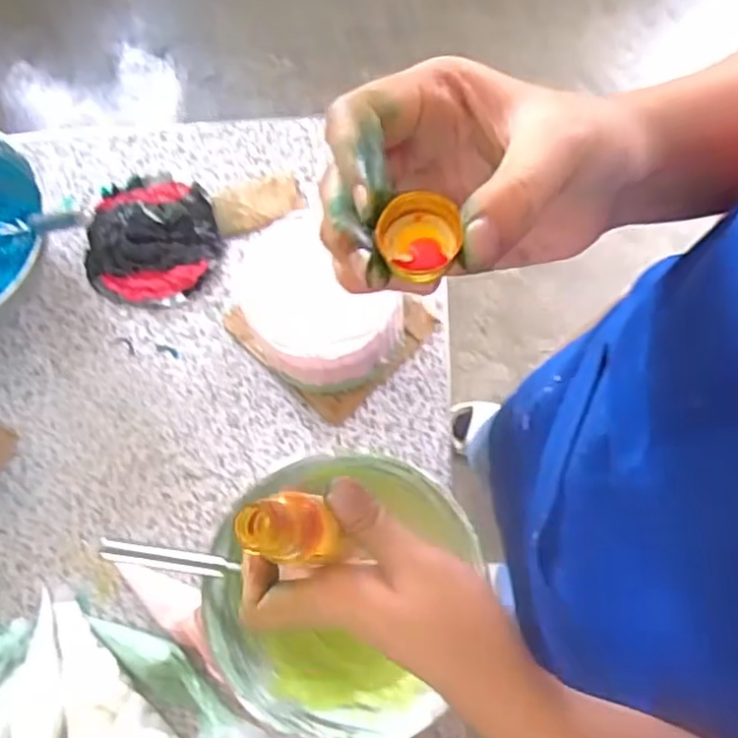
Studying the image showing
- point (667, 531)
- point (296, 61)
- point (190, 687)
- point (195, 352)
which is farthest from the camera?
point (296, 61)

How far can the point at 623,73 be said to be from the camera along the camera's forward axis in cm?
168.9

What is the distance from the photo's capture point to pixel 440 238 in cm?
20.0

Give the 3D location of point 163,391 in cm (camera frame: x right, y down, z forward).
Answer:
(-22.3, 2.4, 72.4)

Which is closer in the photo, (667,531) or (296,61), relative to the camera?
(667,531)

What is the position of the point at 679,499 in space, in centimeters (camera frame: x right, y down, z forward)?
(11.7, 5.0, 26.4)

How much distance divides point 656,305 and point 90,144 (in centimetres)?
71.5

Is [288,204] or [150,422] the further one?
[288,204]

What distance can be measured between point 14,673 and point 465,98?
67.8 centimetres

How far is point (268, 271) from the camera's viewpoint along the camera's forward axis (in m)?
0.649

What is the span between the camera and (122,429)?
0.710 metres

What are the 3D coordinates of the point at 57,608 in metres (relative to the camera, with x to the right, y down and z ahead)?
(-0.312, 0.239, 0.643)

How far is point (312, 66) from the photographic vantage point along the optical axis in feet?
5.650

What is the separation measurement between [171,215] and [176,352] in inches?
6.21

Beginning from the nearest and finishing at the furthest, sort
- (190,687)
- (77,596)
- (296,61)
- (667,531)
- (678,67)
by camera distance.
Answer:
(667,531) < (190,687) < (77,596) < (296,61) < (678,67)

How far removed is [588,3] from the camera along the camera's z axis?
1.799 meters

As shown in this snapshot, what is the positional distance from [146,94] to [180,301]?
108.5 centimetres

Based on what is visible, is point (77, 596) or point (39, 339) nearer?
point (77, 596)

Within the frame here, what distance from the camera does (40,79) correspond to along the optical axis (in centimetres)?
162.9

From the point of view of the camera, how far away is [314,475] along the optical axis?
614mm

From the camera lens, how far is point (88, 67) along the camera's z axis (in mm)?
1647

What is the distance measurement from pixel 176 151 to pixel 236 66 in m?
0.969

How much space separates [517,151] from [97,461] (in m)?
0.612
